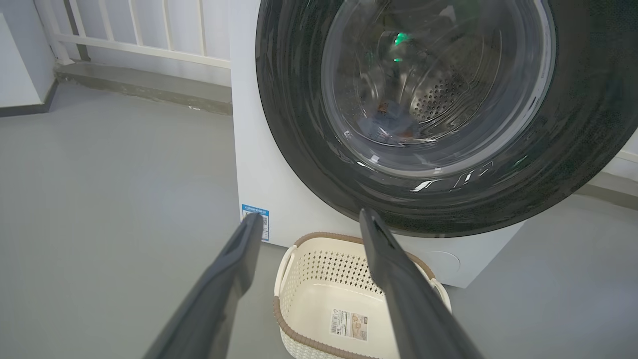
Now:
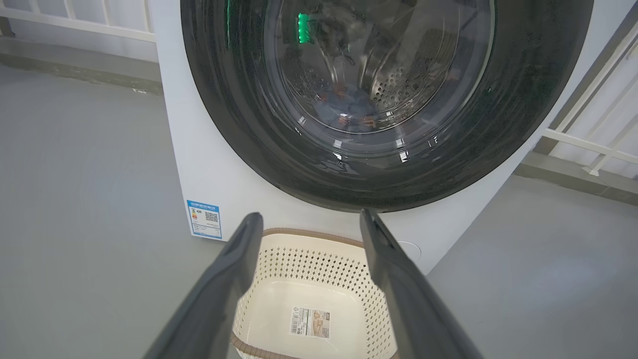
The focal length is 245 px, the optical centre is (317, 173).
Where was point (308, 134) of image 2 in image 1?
[351, 147]
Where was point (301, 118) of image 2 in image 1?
[345, 132]
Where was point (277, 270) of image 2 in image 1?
[318, 273]
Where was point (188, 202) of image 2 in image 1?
[243, 206]
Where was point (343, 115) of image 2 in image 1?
[383, 130]
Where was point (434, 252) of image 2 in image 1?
[473, 265]
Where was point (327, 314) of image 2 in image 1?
[365, 318]
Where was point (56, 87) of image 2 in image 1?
[124, 103]
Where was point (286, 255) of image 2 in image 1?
[327, 259]
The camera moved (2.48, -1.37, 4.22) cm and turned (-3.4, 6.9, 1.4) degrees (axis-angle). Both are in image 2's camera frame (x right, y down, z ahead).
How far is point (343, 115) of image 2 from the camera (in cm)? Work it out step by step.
Same point in image 1: (383, 130)
Lens distortion: small
Without the rotation = (383, 130) rotated by (3.4, -6.9, -1.4) degrees = (352, 115)
Parallax in x = 352 - 343 = 9 px, too small to triangulate
Estimated depth: about 38.7 cm
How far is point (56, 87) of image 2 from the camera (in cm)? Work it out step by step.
Same point in image 1: (124, 103)
Lens distortion: too large to triangulate
Estimated depth: about 98.5 cm
